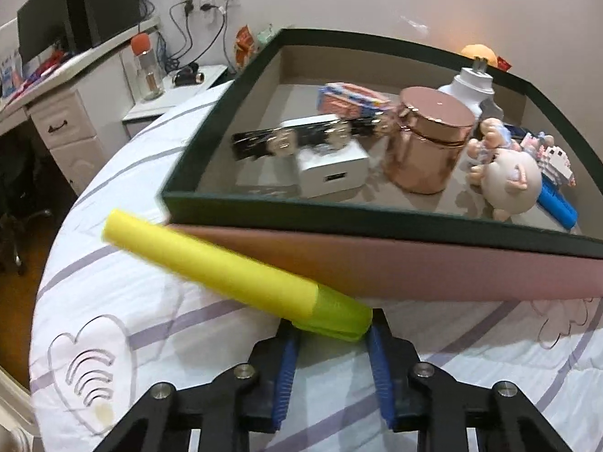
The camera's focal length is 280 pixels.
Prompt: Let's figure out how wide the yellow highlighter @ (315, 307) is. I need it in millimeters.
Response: About 14 millimeters across.

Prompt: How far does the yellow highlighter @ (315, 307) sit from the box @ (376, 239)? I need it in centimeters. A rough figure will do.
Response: approx 3 centimeters

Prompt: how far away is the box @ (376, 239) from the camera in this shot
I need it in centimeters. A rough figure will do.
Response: It's about 9 centimeters away.

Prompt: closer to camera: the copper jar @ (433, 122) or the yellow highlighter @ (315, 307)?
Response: The yellow highlighter is closer to the camera.

